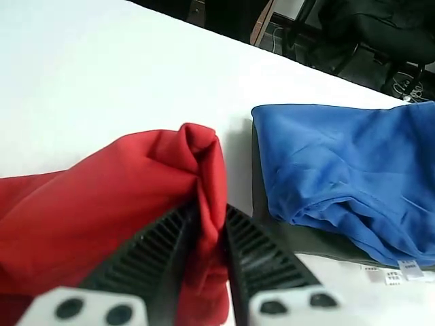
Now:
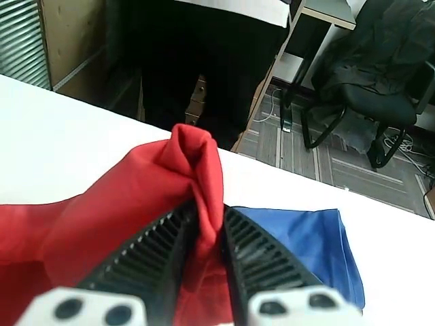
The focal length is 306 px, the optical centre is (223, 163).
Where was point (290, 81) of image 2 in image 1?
[293, 18]
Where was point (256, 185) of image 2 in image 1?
[286, 88]
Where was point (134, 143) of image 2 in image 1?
[102, 21]
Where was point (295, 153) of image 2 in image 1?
hidden
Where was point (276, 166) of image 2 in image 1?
hidden
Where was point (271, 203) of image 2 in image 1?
hidden
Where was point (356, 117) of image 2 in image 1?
[364, 59]
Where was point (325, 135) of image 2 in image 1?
hidden
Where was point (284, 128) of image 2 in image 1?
hidden
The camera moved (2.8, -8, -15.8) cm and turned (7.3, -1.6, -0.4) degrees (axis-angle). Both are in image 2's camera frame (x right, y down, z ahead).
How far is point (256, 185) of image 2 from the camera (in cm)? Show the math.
Match in image 1: (286, 88)
Lens distortion: small
Corrected for the turn = (286, 88) rotated by (-7.3, 1.6, 0.4) degrees = (294, 128)
Shift in y = 128 - 185 = -57 px
Pixels from centre = 128 - 163 = -35 px
Depth = (focal length * move down - pixels from centre * move ahead) / shift = (306 * (-8) - (-35) * (-15.8)) / (-57) = (-2448 - 553) / (-57) = -3001 / (-57) = 52.6 cm
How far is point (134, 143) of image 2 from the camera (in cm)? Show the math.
Match in image 1: (102, 21)
Lens distortion: small
Corrected for the turn = (102, 21) rotated by (-7.3, 1.6, 0.4) degrees = (118, 66)
Shift in y = 66 - 143 = -77 px
Pixels from centre = 66 - 163 = -97 px
Depth = (focal length * move down - pixels from centre * move ahead) / shift = (306 * (-8) - (-97) * (-15.8)) / (-77) = (-2448 - 1532.6) / (-77) = -3980.6 / (-77) = 51.7 cm
